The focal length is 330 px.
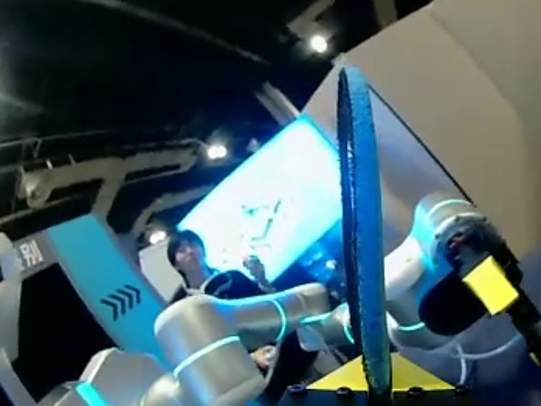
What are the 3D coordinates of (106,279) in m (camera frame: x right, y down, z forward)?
(-1.433, 0.568, 2.456)

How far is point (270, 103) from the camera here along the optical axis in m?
4.482

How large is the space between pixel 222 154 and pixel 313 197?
2.987m

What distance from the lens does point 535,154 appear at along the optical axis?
146.9 centimetres

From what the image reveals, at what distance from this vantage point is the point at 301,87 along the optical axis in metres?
4.516

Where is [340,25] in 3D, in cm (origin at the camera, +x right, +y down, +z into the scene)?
(78.1, -250.8, 405.3)

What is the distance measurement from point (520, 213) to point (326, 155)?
1.230 metres

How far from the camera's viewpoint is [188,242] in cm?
201.9

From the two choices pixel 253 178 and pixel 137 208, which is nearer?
pixel 253 178

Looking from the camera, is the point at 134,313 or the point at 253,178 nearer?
the point at 253,178

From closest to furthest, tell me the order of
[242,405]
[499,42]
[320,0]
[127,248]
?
[242,405], [499,42], [127,248], [320,0]

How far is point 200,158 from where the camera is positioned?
4.652m

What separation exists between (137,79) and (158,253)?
193.4cm

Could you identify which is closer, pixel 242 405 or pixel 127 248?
pixel 242 405

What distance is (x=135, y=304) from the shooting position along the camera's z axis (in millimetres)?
2502

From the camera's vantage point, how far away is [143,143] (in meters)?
4.194

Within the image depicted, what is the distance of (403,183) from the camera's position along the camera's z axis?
181.3 centimetres

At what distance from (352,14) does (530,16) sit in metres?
3.038

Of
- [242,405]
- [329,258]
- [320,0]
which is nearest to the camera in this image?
[242,405]

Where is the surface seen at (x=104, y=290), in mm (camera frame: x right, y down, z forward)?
(-1422, 638, 2384)

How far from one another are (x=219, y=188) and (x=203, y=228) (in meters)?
0.259

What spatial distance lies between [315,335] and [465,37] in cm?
194.9

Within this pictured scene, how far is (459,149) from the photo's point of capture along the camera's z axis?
1580 millimetres
